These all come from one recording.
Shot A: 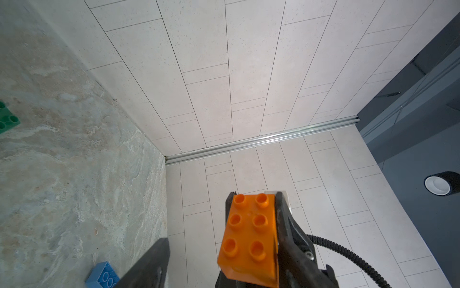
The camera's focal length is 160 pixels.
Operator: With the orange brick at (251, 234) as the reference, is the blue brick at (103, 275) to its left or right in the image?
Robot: left
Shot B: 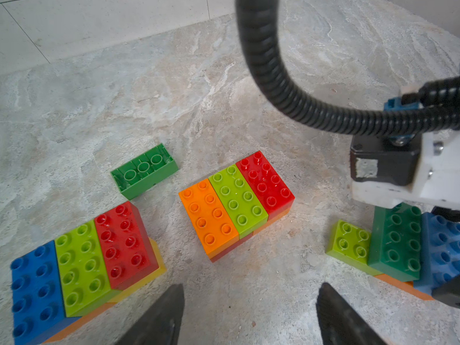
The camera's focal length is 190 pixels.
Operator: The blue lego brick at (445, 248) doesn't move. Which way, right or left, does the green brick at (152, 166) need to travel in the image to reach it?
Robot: right
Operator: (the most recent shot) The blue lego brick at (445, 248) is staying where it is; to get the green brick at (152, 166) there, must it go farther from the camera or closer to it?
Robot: closer
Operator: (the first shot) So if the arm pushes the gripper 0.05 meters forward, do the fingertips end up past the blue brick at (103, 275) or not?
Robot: nope
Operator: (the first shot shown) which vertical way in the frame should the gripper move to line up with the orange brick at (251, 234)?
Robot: up
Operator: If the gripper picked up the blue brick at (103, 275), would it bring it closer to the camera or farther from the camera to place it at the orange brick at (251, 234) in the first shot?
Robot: closer
